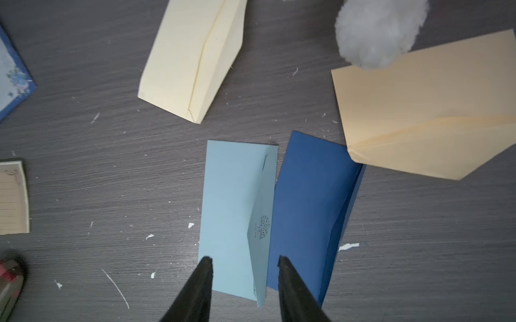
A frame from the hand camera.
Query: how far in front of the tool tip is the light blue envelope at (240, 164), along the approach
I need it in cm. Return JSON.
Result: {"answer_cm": 17.8}
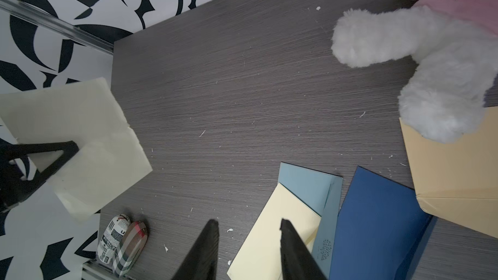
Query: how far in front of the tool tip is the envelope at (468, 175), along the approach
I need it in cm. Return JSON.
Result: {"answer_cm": 12.5}
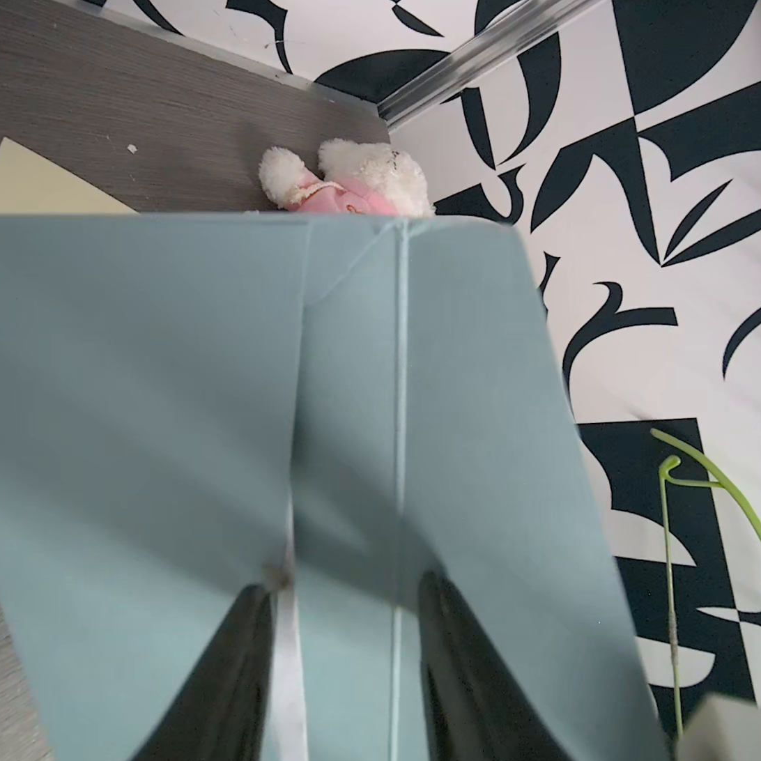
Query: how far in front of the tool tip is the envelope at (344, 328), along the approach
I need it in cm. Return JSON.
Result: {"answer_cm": 1.2}
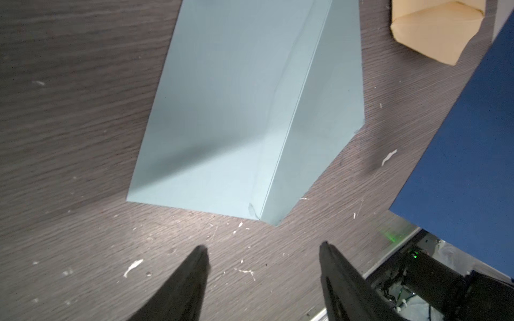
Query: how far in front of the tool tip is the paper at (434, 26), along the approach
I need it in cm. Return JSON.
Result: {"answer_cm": 18.8}
